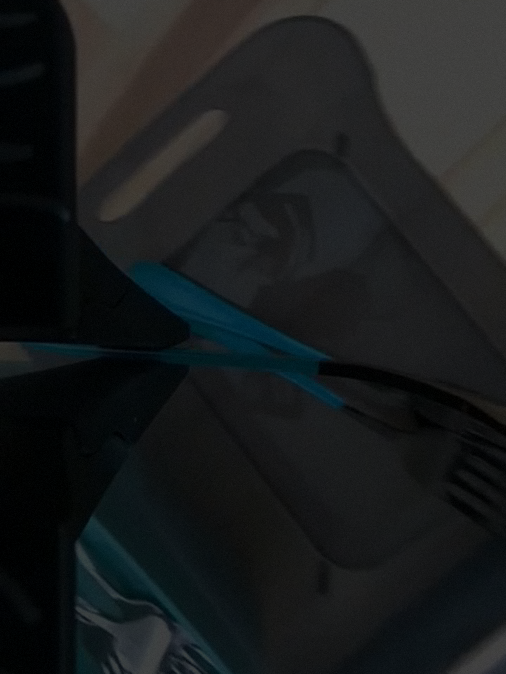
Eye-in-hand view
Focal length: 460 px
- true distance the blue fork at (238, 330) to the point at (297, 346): 2.8 cm
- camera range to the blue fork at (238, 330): 21.1 cm
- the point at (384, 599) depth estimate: 20.9 cm
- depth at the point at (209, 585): 21.0 cm
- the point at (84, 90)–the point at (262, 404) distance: 18.0 cm
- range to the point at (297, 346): 20.9 cm
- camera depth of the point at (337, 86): 20.3 cm
